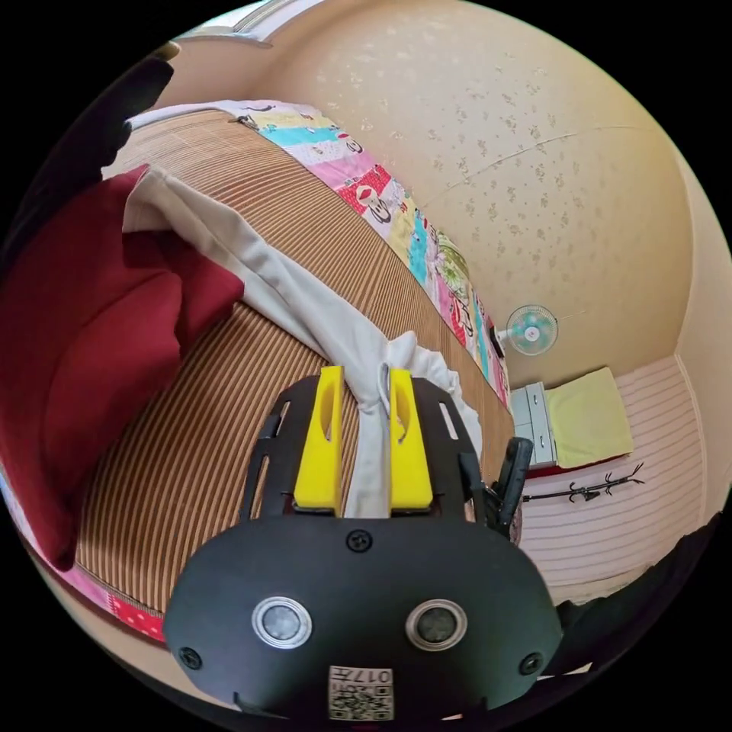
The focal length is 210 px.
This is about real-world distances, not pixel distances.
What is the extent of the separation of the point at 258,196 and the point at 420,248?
82.1cm

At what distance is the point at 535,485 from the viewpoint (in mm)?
1954

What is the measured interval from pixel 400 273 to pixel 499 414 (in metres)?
0.98

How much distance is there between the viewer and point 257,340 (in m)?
0.27

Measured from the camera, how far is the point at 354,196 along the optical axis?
1.974 feet

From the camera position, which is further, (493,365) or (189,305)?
(493,365)

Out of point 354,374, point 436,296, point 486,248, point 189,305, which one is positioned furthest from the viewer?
point 486,248

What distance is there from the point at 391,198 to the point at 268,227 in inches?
33.73

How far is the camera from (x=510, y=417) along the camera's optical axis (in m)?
1.33

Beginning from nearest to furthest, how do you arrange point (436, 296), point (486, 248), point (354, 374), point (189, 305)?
point (189, 305) < point (354, 374) < point (436, 296) < point (486, 248)

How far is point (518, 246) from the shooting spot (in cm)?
116.3

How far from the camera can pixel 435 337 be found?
722mm

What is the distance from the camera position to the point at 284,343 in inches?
11.72

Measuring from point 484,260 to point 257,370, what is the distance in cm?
169.5

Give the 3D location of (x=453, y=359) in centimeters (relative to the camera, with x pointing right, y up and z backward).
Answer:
(31.9, 5.5, -79.0)

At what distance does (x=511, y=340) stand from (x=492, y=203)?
41.39 inches

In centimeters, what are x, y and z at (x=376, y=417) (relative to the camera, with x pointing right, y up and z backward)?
(1.0, -7.6, -36.6)

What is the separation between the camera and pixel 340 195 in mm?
533

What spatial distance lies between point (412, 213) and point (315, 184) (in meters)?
0.78

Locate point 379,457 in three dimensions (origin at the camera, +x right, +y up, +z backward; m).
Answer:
(0.015, -0.141, -0.347)

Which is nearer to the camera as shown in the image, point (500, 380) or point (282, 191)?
point (282, 191)

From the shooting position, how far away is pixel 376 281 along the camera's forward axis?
526 millimetres

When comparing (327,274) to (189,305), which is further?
(327,274)
